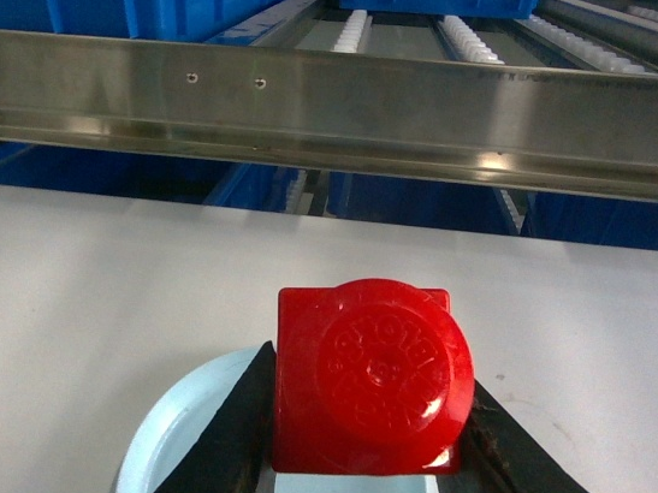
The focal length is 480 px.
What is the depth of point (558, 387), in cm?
36.1
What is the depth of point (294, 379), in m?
0.075
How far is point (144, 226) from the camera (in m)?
0.491
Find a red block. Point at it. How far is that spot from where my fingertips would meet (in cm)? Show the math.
Where the fingertips would meet: pixel (350, 359), depth ≈ 10.1 cm
Red block: pixel (377, 373), depth ≈ 7.0 cm
Forward = object depth - fingertip depth = 7.0 - 10.1 = -3.1 cm
Right of the fingertips ≈ 0.1 cm
Down from the fingertips ≈ -0.5 cm
Total distance = √(forward² + right² + down²) = √((-3.1)² + 0.1² + (-0.5)²) = 3.1 cm
